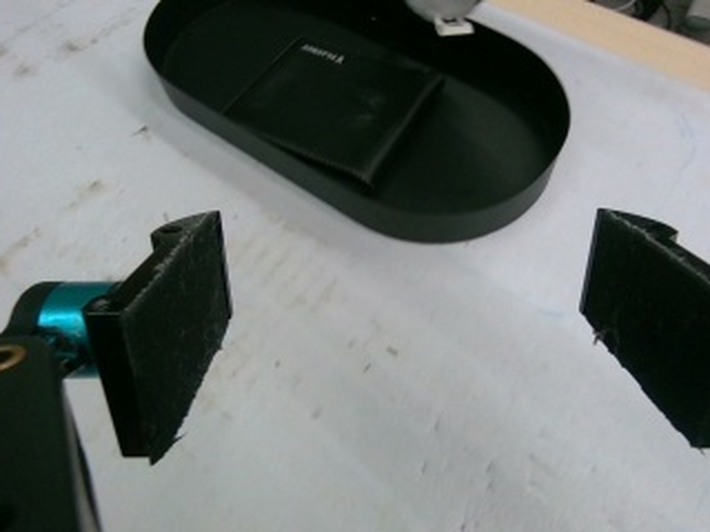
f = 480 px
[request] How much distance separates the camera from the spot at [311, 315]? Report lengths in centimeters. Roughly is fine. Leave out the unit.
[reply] 25
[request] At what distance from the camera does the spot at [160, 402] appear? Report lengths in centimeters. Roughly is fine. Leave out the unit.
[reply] 8
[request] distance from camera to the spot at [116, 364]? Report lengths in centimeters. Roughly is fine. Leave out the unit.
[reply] 7
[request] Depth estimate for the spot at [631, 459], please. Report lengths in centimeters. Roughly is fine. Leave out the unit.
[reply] 21
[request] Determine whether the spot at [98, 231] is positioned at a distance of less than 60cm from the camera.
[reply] Yes.
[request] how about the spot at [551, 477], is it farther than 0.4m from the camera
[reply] No.
